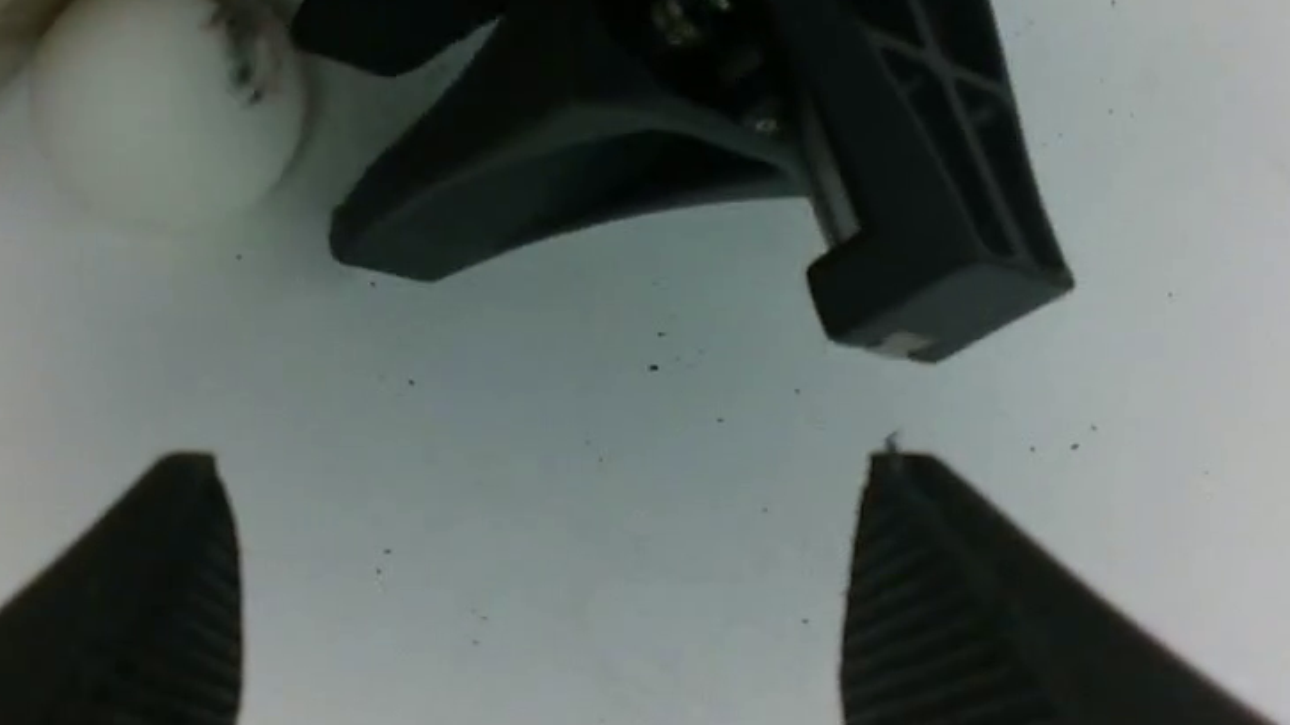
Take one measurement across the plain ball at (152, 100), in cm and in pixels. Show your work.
Actual size ≈ 4.3 cm
Edges: (36, 130), (300, 64)
Apparent size = √((300 − 36)² + (130 − 64)²) = 272 px
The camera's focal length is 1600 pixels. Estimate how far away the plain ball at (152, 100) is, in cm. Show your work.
Depth = focal length × actual size / apparent size = 1600 × 4.3 / 272 = 25.3 cm
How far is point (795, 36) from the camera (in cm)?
16.9
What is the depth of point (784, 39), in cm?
17.1
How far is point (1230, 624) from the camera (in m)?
0.28
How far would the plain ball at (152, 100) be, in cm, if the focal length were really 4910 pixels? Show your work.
Depth = focal length × actual size / apparent size = 4910 × 4.3 / 272 = 77.6 cm
